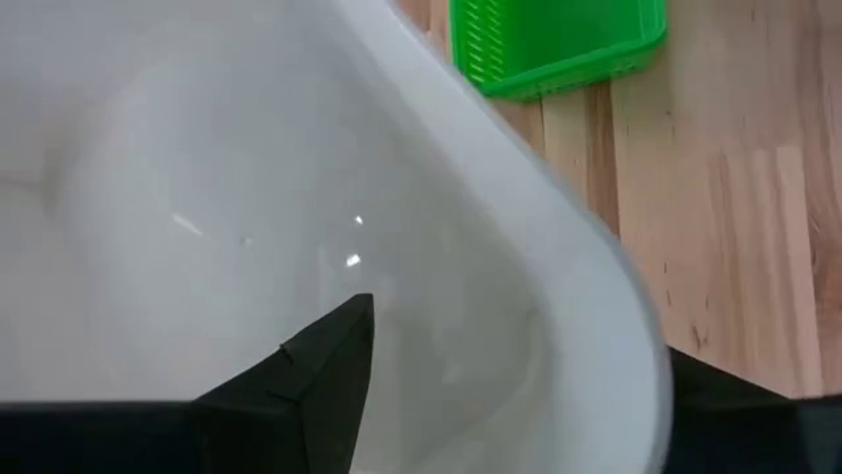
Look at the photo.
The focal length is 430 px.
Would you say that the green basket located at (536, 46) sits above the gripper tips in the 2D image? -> yes
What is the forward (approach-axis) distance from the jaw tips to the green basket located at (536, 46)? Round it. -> 23 centimetres
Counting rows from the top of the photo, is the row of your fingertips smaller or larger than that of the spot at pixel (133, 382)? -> smaller
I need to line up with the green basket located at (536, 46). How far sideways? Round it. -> right 7 centimetres
